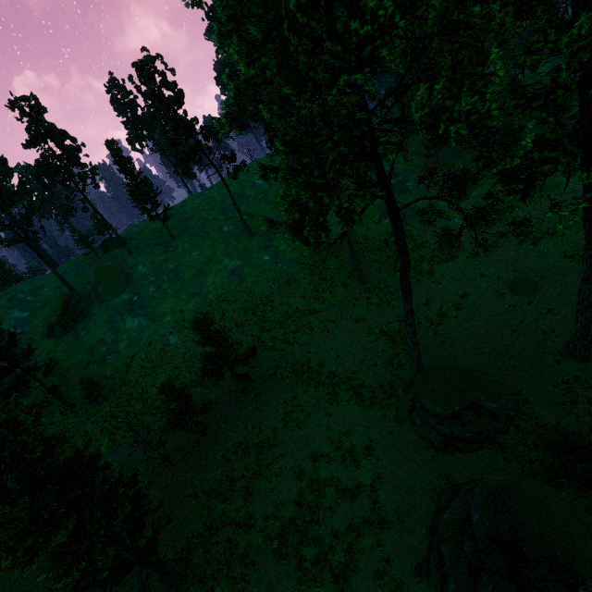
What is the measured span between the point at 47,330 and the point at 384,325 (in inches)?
1698

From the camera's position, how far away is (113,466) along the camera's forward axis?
12.6 metres

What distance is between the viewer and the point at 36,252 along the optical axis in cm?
4272

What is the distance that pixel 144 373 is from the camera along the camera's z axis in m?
32.4

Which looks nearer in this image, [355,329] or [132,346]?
[355,329]

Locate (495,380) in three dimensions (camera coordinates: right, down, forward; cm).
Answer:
(1296, 550, 1925)

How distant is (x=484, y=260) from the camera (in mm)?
28016

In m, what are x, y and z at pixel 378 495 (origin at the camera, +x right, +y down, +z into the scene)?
(4.71, 11.33, 16.83)

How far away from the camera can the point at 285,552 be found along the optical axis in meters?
16.0

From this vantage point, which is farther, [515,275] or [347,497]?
[515,275]

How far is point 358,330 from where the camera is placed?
27.8 metres

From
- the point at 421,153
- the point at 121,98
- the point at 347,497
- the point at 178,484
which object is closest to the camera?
the point at 347,497

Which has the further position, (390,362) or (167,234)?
(167,234)

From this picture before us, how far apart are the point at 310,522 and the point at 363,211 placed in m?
17.1

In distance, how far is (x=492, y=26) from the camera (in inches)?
315

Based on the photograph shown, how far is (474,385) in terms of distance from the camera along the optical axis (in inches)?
734

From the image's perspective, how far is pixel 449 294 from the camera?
1052 inches

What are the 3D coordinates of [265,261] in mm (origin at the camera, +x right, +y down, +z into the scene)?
(-4212, -4860, 41469)

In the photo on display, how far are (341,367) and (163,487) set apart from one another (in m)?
15.9

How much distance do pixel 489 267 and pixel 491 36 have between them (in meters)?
22.9

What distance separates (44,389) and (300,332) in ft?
66.9

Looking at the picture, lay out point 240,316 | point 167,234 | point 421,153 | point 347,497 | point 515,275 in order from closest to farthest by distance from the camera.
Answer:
point 347,497 < point 515,275 < point 240,316 < point 421,153 < point 167,234

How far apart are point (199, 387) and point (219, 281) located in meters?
15.9
